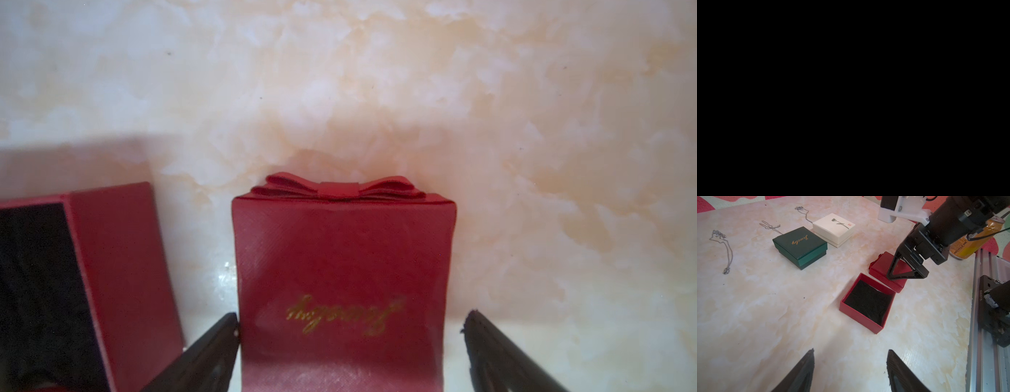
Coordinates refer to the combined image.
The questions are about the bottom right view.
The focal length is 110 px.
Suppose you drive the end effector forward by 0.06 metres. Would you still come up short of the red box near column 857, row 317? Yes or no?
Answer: Yes.
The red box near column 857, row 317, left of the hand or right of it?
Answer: Relative to my fingers, the red box near column 857, row 317 is on my right.
